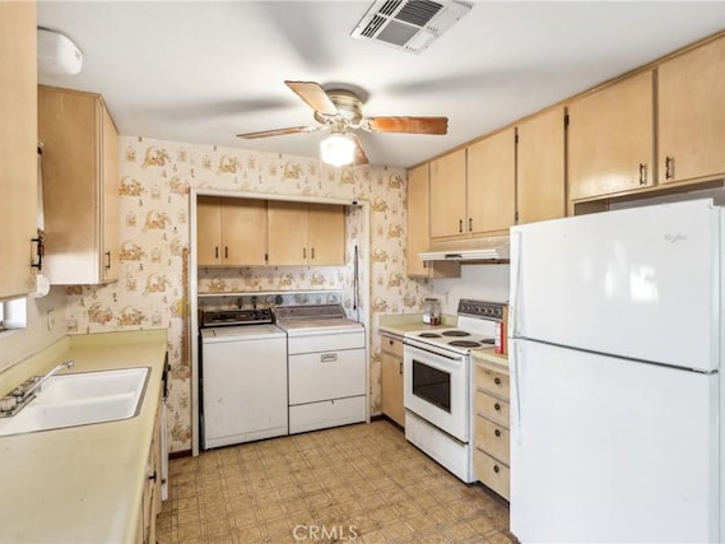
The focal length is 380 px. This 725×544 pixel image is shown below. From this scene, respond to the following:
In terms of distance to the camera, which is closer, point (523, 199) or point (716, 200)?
point (716, 200)

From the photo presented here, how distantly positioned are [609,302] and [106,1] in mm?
2251

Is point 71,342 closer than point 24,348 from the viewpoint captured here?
No

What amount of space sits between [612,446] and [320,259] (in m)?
2.80

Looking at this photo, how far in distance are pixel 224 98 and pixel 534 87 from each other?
1735 mm

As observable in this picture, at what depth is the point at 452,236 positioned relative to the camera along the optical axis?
10.6 feet

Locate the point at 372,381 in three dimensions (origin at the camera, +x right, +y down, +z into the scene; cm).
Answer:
(9, 106, 373)

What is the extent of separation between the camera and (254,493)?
2.51 metres

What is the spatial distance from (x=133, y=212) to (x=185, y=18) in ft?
5.77

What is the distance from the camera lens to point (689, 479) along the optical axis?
1.36m

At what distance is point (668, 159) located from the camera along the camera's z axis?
5.97 feet

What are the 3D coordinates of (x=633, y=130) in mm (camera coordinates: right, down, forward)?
(1345, -703, 1945)

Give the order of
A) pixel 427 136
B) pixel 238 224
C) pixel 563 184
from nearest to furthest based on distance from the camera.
pixel 563 184
pixel 427 136
pixel 238 224

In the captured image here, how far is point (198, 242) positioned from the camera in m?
3.35

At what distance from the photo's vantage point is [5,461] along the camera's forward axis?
109 centimetres

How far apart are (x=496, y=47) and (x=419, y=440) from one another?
106 inches

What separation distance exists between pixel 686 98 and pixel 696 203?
2.39 ft

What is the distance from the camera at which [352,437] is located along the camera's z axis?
11.0 ft

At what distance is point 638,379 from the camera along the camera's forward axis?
4.93ft

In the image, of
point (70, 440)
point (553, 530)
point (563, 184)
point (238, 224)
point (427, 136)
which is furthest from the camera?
point (238, 224)

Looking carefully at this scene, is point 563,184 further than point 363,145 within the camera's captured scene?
No

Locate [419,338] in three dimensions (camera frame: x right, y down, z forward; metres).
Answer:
(0.45, 0.53, 3.08)

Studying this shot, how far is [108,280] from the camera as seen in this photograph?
7.49 ft
